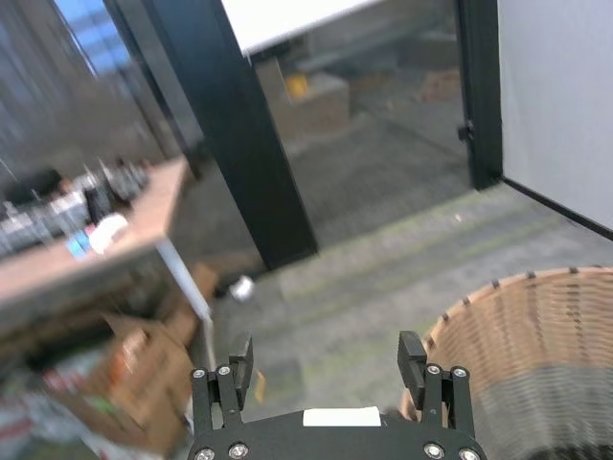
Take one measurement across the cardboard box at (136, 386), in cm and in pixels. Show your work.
Physical size ≈ 42.5 cm
Opposite edges: (99, 433), (175, 338)
Size in pixels = sqrt((175 - 99)^2 + (433 - 338)^2) = 122 px
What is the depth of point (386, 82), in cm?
163.9
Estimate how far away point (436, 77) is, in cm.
167.8
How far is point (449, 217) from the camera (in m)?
1.872
